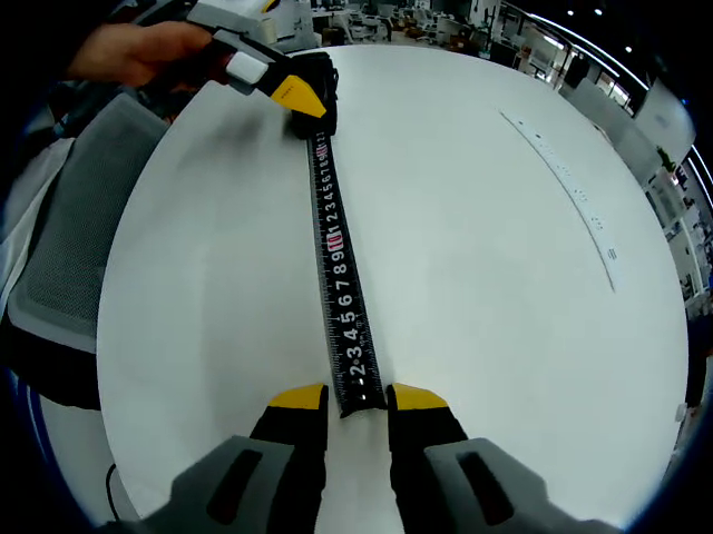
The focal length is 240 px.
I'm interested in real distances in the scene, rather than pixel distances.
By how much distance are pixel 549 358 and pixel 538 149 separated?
0.924 ft

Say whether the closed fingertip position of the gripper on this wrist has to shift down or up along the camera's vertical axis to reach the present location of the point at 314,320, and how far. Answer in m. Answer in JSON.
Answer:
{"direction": "up", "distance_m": 0.033}

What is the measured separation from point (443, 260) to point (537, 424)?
0.490 ft

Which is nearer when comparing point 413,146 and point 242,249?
point 242,249

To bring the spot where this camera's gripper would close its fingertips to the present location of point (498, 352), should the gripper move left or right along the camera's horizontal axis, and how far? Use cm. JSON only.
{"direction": "right", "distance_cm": 8.9}

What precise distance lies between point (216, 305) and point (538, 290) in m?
0.25

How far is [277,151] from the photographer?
20.6 cm

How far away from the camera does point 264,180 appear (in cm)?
19.0

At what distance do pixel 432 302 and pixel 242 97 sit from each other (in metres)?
0.43

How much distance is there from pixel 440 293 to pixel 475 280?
2.9 cm

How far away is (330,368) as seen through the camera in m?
0.13

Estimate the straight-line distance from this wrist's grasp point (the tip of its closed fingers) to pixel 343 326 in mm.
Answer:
36

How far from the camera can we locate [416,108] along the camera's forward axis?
242mm

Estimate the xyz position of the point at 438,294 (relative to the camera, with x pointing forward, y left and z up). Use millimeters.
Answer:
(150, -51, -13)

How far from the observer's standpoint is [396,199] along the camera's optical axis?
0.18 m

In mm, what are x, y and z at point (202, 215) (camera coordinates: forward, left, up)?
(178, 146, 55)

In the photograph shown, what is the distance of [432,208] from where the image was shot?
177 mm

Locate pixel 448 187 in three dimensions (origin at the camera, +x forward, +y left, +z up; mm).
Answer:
(186, -77, 76)

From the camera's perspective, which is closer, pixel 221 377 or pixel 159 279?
pixel 221 377

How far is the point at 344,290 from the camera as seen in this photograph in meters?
0.14

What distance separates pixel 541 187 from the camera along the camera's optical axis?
19.5cm

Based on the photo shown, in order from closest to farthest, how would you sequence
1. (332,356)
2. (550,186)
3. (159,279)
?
(332,356) < (159,279) < (550,186)

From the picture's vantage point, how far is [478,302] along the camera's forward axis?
0.483ft

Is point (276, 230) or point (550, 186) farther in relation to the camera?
point (550, 186)

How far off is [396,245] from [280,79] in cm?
16.7

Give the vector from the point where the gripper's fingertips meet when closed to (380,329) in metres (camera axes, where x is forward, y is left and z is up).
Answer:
(0.016, -0.008, 0.028)

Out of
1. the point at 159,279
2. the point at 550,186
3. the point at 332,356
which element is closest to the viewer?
the point at 332,356
